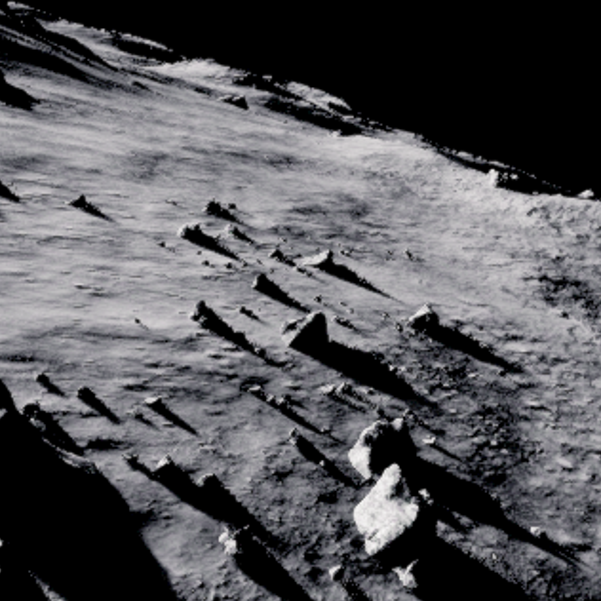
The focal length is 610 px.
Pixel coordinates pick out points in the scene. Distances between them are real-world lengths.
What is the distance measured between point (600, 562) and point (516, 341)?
54.8 ft

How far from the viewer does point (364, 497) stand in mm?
12341

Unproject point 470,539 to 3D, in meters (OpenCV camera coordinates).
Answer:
(3.32, 4.52, 12.02)

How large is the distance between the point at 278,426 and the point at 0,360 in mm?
5765

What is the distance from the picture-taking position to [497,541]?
12270 millimetres

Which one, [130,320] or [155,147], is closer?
[130,320]

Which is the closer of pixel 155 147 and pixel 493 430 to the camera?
pixel 493 430

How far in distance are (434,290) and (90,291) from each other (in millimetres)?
20719

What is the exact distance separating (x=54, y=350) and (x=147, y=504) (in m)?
5.42

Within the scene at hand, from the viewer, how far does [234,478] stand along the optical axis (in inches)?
448

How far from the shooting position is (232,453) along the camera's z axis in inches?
481

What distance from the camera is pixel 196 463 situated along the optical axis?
11429 mm

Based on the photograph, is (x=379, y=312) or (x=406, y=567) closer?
(x=406, y=567)

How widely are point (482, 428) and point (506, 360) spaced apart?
26.9ft

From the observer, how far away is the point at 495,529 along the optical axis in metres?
12.7

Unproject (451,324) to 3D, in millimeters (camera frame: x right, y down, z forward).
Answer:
(7132, 1030, 28188)

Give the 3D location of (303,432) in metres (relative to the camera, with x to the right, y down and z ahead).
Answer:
(0.13, 2.92, 14.27)

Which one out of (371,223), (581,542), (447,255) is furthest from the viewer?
(371,223)

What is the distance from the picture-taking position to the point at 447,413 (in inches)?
720

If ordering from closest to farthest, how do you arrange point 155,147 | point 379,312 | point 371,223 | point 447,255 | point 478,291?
point 379,312, point 478,291, point 447,255, point 371,223, point 155,147

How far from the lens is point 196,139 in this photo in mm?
71821

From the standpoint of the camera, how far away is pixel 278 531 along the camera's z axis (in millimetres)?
10310

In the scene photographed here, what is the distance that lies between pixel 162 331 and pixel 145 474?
7.22 m
